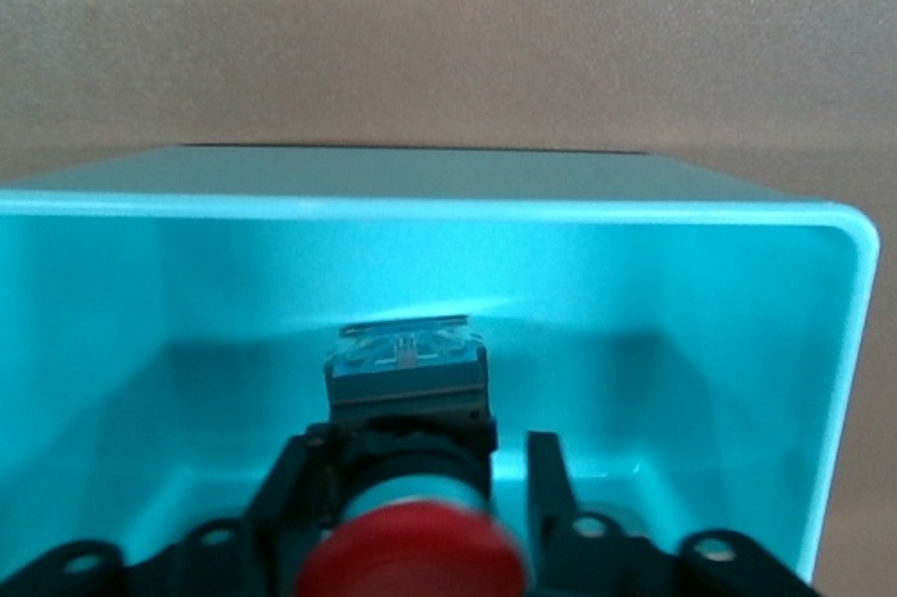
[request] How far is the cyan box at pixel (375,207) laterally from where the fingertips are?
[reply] 0.003 m to the left, roughly.
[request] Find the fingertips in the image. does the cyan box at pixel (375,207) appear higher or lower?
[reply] The cyan box at pixel (375,207) is higher in the image.
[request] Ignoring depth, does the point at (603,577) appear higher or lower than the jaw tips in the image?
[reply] In the image, the point at (603,577) appears lower than the jaw tips.
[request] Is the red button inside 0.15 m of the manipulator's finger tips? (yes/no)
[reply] Yes
